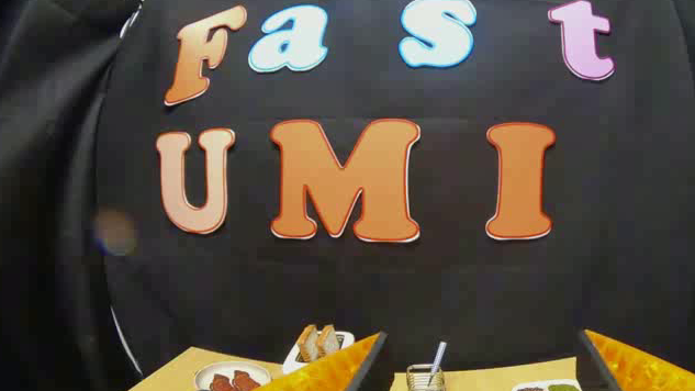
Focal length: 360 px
- I want to know how far the spot at pixel (398, 181) is from the camera. Answer in centimetres. Roughly is fine. Answer in JSON.
- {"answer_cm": 78}
- What's the range from the camera to the spot at pixel (428, 89)? Answer in centimetres. Roughly is fine. Answer in JSON.
- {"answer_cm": 80}
- What's the z-distance of the spot at pixel (378, 115) from the camera? Answer in centimetres. Roughly is fine. Answer in JSON.
- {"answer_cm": 82}
- Need depth of the spot at pixel (296, 220) from the camera. Answer in centimetres. Roughly is fine. Answer in JSON.
- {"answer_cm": 84}
- how about the spot at pixel (621, 204), is it farther than 100 centimetres from the camera
Answer in JSON.
- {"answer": false}
- How far is the spot at pixel (493, 111) away from the spot at pixel (428, 89)? Answer in centimetres. Roughly is fine. Answer in JSON.
- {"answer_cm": 17}
